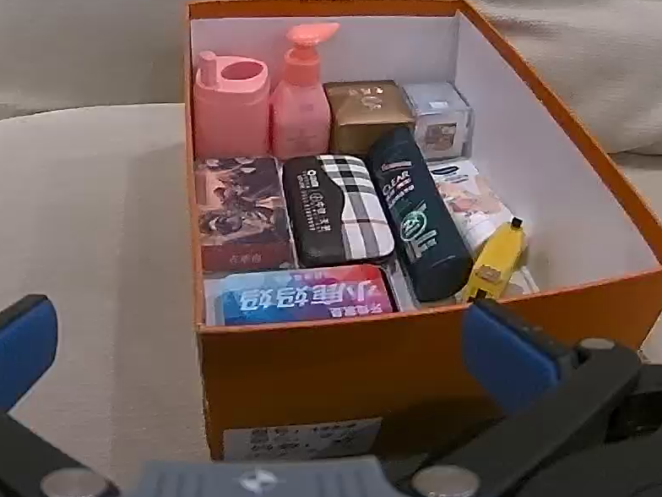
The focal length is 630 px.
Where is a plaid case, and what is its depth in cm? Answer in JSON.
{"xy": [341, 207], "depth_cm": 42.9}
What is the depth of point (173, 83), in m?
0.61
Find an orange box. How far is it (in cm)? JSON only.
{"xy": [594, 164], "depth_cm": 31.3}
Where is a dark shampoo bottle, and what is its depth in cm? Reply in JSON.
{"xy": [420, 223], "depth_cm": 39.5}
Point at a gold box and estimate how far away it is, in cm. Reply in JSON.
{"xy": [368, 113], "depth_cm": 47.1}
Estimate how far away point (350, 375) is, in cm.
24.0
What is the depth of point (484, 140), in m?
0.46
